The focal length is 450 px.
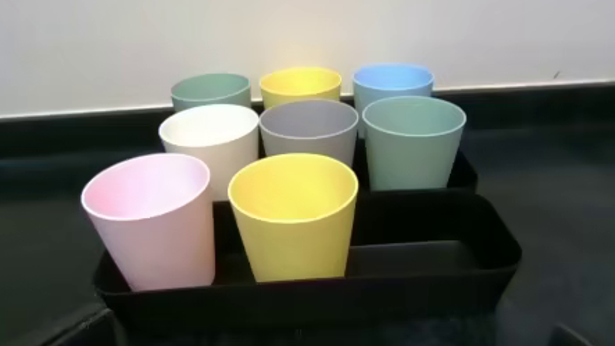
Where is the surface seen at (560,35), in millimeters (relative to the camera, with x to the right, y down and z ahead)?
(260, -141, 470)

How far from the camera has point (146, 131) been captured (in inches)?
19.70

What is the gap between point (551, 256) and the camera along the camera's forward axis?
328 millimetres

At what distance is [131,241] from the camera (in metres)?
0.251

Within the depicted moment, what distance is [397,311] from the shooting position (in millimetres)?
275

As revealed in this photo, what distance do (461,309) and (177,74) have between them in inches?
14.35

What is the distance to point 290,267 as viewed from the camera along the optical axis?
0.840ft

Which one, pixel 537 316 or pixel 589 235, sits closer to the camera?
pixel 537 316

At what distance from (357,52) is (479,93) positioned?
13.9 centimetres

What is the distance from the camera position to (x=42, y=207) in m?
0.426

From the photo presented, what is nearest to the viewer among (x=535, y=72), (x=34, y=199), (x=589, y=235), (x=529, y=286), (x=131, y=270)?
(x=131, y=270)

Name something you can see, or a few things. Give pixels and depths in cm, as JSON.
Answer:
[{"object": "cup-filled tray", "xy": [331, 298], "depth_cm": 26.5}]

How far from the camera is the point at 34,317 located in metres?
0.303

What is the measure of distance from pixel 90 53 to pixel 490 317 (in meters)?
0.446

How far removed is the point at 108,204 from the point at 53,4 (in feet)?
0.917

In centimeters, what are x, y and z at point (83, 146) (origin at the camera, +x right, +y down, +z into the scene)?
(-25.0, -2.9, 50.5)

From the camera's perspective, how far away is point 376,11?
45.4cm

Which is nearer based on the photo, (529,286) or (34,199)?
(529,286)
